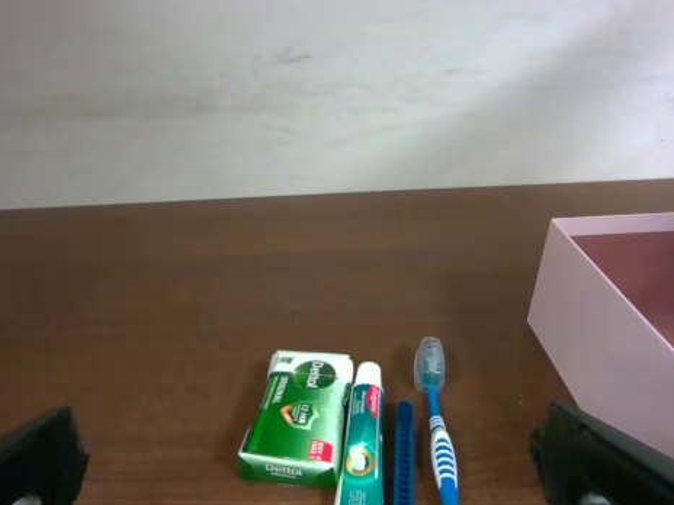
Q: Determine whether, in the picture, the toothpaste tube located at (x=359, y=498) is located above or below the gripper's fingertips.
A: Below.
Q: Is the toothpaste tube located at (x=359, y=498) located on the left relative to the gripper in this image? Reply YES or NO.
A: NO.
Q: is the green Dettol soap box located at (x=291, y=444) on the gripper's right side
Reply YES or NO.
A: NO.
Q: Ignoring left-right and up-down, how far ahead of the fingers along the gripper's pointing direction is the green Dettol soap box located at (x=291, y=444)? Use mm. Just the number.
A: 121
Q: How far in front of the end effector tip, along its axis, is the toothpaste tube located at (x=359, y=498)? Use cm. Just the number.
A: 9.7
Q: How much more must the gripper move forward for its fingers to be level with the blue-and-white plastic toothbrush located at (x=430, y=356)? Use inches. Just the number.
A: 7.6
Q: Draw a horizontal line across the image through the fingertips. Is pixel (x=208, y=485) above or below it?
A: Below.
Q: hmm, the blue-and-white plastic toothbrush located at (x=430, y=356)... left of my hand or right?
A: right
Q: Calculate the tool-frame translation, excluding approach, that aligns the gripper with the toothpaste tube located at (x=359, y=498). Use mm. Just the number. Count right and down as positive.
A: (25, 149)
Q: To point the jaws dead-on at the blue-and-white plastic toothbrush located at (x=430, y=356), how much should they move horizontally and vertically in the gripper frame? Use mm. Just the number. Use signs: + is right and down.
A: (81, 129)
